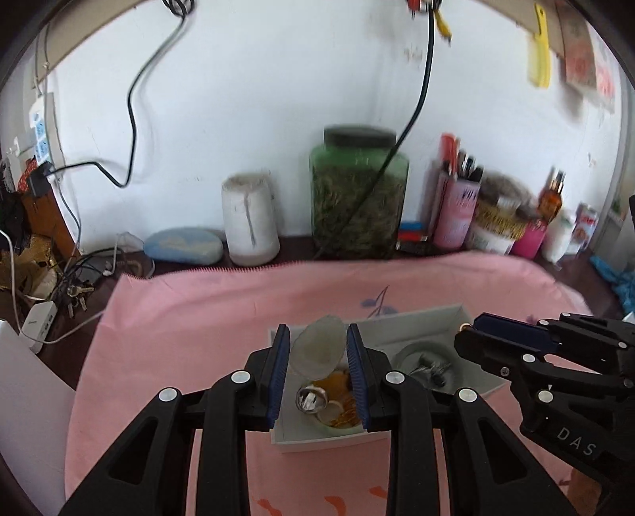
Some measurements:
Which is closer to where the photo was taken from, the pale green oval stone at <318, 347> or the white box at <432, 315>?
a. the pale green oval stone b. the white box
a
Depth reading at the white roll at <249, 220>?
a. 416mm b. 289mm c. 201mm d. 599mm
b
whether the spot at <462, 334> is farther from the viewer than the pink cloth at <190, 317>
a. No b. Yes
a
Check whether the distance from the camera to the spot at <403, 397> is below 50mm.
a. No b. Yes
a
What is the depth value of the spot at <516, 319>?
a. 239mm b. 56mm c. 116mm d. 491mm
a
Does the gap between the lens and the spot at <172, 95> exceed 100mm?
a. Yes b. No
a
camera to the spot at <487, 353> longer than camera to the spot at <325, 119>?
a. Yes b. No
b
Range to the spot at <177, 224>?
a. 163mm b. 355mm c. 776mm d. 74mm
b
